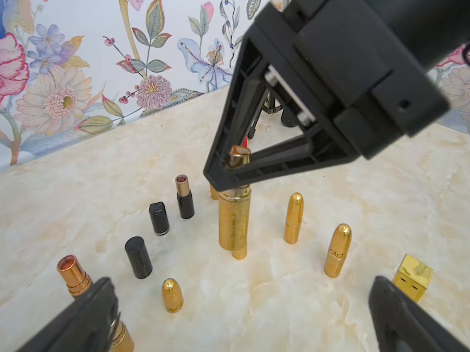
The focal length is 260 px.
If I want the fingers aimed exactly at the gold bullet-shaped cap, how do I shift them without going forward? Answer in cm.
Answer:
left by 7.1 cm, down by 15.5 cm
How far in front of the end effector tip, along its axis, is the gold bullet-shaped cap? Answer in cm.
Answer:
approximately 10.7 cm
